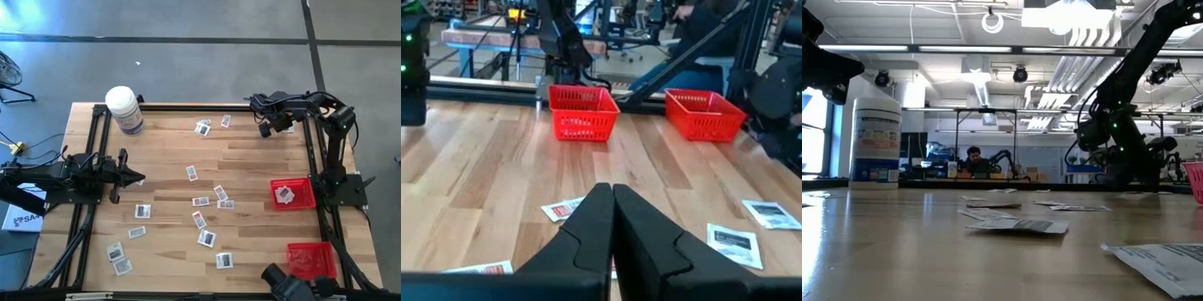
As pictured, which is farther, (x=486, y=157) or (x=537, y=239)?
(x=486, y=157)

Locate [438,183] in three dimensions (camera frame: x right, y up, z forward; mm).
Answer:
(-207, -42, 445)

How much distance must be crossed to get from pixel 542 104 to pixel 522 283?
0.741 meters

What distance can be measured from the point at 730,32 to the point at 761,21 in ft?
0.198

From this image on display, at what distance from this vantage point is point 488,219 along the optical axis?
0.390m

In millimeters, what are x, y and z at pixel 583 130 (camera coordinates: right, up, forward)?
(-31, 34, 605)

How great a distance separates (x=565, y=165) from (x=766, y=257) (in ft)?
0.932

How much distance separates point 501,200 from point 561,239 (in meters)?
0.376

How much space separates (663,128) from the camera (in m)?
0.709

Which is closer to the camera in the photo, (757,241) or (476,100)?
(757,241)

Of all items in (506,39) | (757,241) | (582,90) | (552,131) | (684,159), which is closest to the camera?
(757,241)

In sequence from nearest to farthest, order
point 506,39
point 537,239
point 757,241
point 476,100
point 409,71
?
point 537,239 < point 757,241 < point 409,71 < point 476,100 < point 506,39

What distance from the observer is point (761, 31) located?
731 mm

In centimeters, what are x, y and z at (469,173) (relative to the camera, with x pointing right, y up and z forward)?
(-17.9, -3.1, 47.7)

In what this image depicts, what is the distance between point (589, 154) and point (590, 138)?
5.5 centimetres

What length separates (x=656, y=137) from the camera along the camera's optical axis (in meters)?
0.662

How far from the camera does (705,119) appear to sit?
2.100ft

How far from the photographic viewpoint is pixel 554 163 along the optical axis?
0.526 meters

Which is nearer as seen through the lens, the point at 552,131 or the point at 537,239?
the point at 537,239

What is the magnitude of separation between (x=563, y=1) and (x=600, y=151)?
29.2 cm

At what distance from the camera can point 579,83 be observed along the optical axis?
2.417 feet

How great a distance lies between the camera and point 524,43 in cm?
168.2

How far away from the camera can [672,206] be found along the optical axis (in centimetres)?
45.5
